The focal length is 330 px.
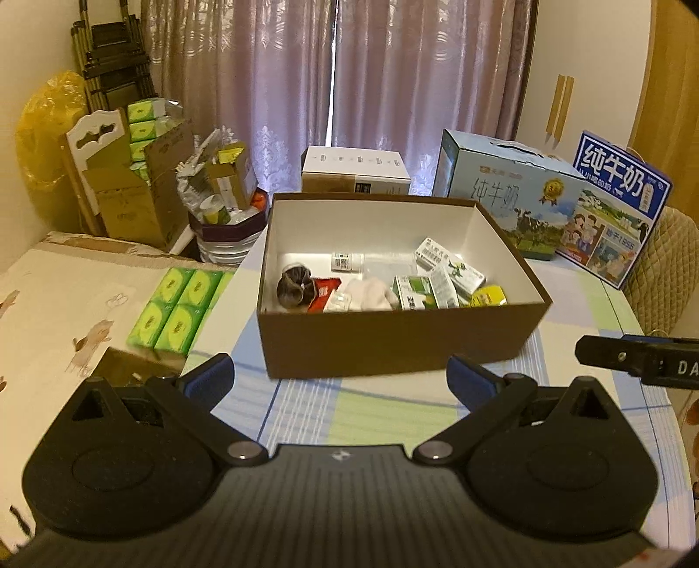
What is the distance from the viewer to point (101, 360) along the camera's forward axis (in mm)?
505

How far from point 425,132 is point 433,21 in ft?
1.748

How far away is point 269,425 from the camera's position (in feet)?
1.080

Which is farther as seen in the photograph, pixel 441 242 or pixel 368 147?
pixel 368 147

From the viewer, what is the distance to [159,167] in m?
0.904

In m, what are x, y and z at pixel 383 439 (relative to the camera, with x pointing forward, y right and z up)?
(0.327, 0.044, -0.177)

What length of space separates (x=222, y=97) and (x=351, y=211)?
4.193 ft

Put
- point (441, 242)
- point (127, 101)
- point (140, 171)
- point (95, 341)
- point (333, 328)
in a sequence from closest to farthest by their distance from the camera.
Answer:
point (333, 328) < point (441, 242) < point (95, 341) < point (140, 171) < point (127, 101)

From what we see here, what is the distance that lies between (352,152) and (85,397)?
0.591m

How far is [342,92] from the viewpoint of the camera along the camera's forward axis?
1.263 m

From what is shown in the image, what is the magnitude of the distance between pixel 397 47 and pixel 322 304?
124.1cm

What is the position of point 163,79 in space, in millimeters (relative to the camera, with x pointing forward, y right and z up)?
(1299, -958, 1060)

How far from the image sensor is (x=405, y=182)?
518 mm

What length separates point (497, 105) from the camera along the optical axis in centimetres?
114.5

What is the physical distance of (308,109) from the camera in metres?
1.345

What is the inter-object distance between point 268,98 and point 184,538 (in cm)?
161.2

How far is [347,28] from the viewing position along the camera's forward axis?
3.504 feet

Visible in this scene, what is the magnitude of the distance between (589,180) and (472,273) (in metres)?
0.354

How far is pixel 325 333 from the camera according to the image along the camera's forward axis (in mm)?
321

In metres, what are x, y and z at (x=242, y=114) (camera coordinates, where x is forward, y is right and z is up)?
(1.395, -0.496, 0.801)

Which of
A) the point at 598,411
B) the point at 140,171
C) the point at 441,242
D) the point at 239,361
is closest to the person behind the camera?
the point at 598,411

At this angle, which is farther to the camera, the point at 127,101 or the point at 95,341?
the point at 127,101

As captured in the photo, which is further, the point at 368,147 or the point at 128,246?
the point at 368,147
